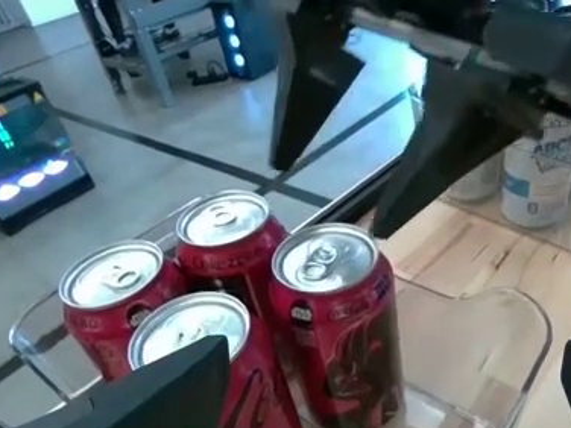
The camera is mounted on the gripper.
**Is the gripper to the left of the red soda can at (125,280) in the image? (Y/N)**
N.

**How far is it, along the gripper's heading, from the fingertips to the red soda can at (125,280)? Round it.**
Approx. 0.14 meters.

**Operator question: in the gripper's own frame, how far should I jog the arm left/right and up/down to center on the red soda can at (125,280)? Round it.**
0.13 meters left, 0.03 meters down.

